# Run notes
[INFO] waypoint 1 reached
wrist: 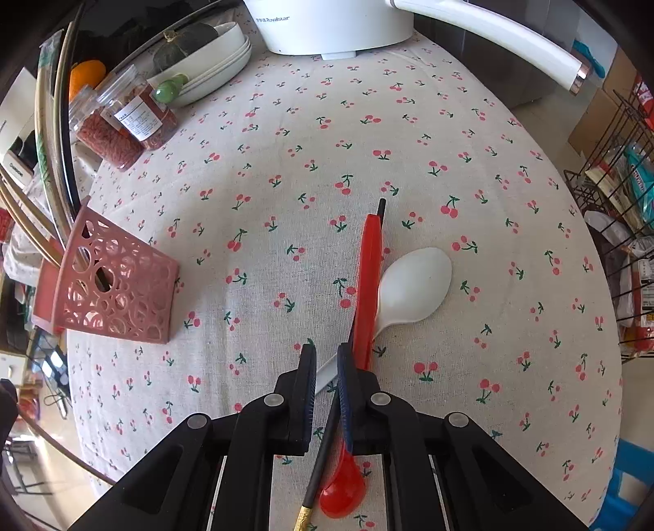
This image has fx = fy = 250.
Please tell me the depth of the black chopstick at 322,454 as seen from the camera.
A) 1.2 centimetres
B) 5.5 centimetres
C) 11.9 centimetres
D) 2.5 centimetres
C
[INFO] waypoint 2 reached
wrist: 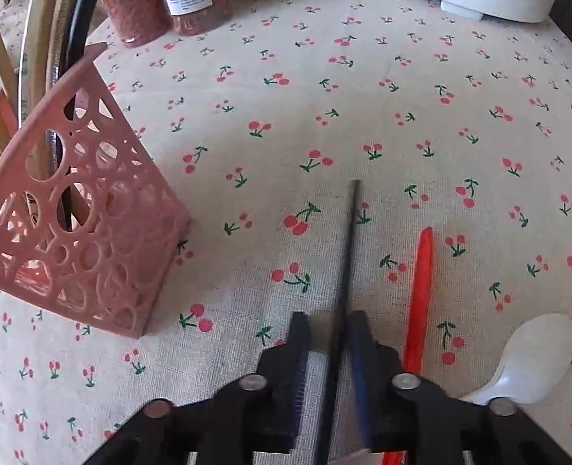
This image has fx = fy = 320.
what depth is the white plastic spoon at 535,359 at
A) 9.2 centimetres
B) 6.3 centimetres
A
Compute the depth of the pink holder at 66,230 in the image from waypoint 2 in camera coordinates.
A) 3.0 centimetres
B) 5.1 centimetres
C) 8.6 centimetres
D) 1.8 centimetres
C
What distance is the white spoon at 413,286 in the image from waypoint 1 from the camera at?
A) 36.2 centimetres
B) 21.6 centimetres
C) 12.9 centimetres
C
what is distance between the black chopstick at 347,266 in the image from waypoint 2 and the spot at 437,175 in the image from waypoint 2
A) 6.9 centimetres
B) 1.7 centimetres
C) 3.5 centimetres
A
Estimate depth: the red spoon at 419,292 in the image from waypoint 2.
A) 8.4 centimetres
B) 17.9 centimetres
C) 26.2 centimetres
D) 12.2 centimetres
D
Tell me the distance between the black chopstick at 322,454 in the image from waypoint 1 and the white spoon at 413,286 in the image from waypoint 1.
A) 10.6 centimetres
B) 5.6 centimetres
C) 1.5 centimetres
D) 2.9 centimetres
A
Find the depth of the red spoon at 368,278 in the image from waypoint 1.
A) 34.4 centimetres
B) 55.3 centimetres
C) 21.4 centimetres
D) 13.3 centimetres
D
